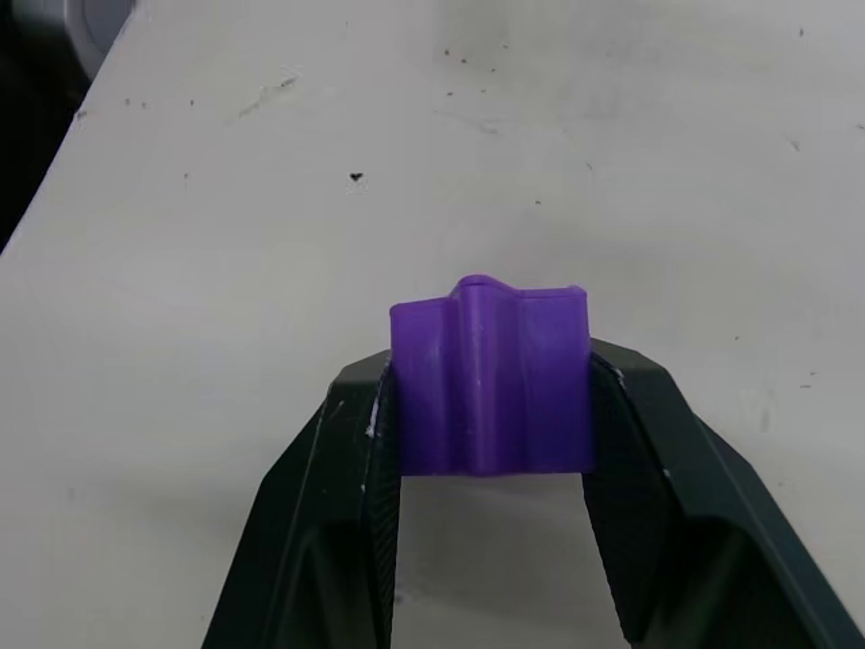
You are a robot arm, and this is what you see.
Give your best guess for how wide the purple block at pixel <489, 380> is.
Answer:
3.0 cm
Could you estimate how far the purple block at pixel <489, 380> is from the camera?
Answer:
7.6 cm
